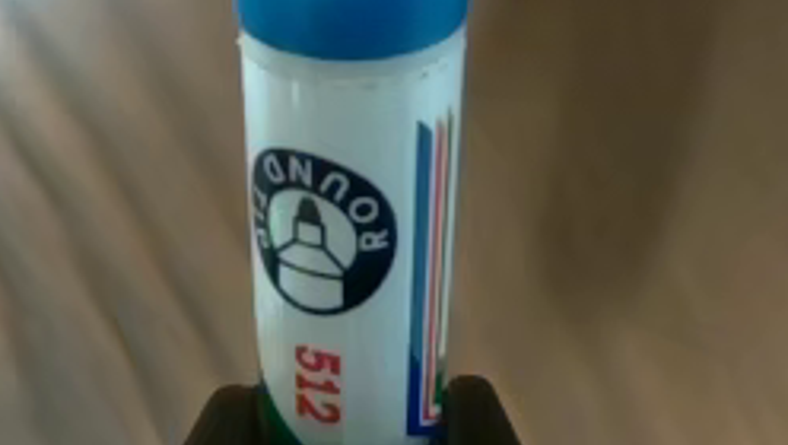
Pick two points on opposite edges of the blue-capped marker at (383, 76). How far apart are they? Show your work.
Physical size ≈ 1.4 cm
Endpoints: (246, 76), (459, 76)
Size in pixels = 459 - 246 = 213 px
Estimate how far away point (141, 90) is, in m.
0.139
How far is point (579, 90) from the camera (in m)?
0.141
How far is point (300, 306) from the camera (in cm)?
7.3
